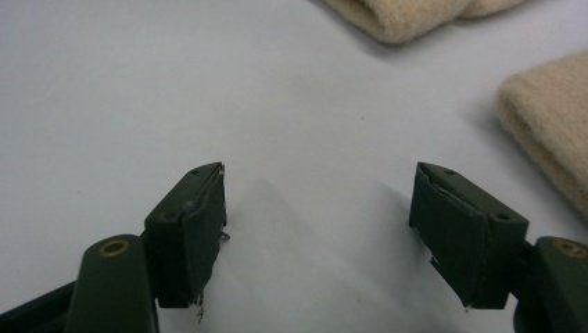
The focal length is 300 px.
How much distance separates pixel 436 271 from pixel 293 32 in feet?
0.433

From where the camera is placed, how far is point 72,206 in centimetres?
11.3

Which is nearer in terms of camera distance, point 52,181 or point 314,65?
point 52,181

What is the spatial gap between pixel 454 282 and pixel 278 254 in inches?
2.15

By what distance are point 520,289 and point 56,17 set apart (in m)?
0.236

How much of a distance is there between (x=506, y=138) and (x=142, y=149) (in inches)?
6.12

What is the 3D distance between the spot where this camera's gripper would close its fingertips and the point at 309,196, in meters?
0.006

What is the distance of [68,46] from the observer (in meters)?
0.155

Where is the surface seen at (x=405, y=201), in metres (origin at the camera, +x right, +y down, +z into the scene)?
(0.043, 0.014, 0.115)

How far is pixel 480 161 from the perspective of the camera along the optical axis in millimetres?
124

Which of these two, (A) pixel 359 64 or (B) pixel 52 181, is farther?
(A) pixel 359 64

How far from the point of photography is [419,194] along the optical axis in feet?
0.295

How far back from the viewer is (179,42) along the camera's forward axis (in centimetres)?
15.7

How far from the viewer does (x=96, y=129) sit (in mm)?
130

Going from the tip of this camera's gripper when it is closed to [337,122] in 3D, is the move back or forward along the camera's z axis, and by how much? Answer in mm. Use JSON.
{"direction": "forward", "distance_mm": 20}

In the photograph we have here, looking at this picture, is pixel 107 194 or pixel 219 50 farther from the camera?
pixel 219 50

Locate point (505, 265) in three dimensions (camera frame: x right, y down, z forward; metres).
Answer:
(0.047, 0.022, 0.066)

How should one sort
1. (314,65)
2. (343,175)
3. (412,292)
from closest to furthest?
(412,292)
(343,175)
(314,65)

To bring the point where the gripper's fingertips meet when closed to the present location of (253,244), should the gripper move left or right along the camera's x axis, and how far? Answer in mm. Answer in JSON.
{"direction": "left", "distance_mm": 23}

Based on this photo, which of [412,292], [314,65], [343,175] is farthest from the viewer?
[314,65]

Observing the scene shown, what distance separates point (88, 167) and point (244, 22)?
0.107 m

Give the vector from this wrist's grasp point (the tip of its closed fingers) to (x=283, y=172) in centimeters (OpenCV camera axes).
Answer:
(-1.3, -0.4, 0.8)

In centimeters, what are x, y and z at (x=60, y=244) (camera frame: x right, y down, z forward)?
(-8.3, 2.8, 10.6)

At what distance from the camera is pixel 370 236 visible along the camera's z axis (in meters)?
0.108

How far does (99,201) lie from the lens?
0.374ft

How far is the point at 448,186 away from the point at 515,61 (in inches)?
4.67

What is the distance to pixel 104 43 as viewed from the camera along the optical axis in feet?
0.513
